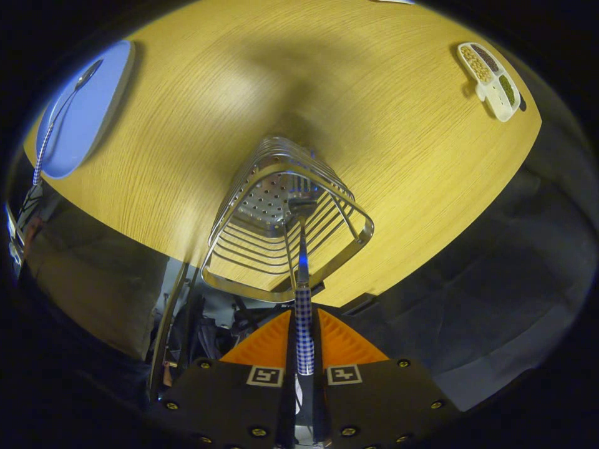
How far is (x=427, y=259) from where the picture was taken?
314 millimetres

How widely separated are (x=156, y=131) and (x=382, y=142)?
212 millimetres

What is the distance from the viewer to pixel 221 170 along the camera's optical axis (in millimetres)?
170

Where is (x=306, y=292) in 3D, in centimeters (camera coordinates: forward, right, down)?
(12.1, 0.4, 4.8)

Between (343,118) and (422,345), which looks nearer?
(343,118)

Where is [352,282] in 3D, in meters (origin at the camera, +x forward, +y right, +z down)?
(0.317, 0.087, 0.110)

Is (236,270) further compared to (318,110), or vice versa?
(236,270)

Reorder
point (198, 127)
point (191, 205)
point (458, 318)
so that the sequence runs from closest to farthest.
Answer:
point (198, 127), point (191, 205), point (458, 318)

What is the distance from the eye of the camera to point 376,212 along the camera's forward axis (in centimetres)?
22.6

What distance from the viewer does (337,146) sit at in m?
0.171

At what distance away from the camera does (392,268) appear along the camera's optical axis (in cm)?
31.0

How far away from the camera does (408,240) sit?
27.0cm

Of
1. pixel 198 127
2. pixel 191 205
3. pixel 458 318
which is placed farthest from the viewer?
pixel 458 318

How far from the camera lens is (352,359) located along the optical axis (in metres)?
0.071

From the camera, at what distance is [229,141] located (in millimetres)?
155

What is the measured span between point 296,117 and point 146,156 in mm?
145

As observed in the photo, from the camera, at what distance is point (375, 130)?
16.3 centimetres

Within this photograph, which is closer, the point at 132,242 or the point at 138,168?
the point at 138,168

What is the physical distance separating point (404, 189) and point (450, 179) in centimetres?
8.1

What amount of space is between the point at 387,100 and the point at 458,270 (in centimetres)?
63.1

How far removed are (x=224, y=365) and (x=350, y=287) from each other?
29.8cm

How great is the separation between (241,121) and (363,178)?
0.131 meters

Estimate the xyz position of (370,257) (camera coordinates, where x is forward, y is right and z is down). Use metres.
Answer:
(0.280, 0.102, 0.055)
